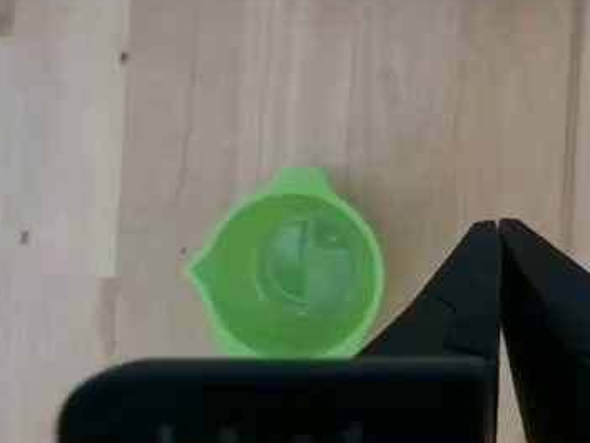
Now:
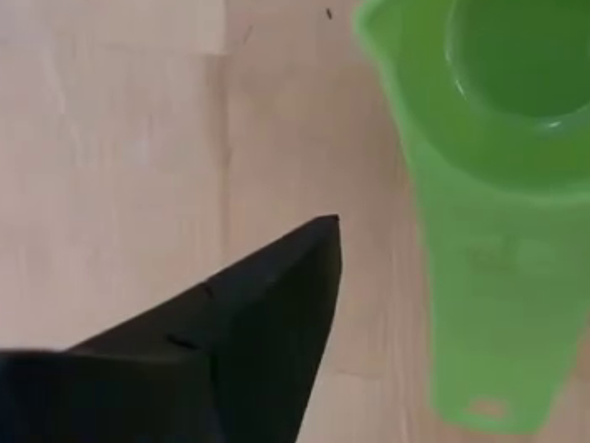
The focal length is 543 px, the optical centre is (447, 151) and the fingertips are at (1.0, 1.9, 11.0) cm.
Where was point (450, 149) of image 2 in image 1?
[244, 335]
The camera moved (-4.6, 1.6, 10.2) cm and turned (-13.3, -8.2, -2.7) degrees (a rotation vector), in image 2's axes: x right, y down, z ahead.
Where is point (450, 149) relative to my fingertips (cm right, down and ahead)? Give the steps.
Match in image 1: (244, 335)
Lens distortion: small
Corrected for the turn = (244, 335) rotated by (13.3, 8.2, 2.7) degrees = (331, 191)
Disparity in x = 331 - 450 = -119 px
Pixels from centre = 331 - 447 = -116 px
Depth = (focal length * move right - pixels from centre * move ahead) / disparity = (543 * (-4.6) - (-116) * 10.2) / (-119) = (-2497.8 - (-1183.2)) / (-119) = -1314.6 / (-119) = 11.0 cm
Right of the camera = (x - centre x) * depth / focal length = (450 - 447) * 11.0 / 543 = 0.1 cm
Down from the camera = (y - centre y) * depth / focal length = (149 - 151) * 11.0 / 543 = 0.0 cm
Offset = (right, down, depth) - fingertips = (0.1, 0.0, 11.0) - (1.0, 1.9, 11.0) = (-0.9, -1.9, 0.0) cm
Is that point where the fingertips would close? maybe
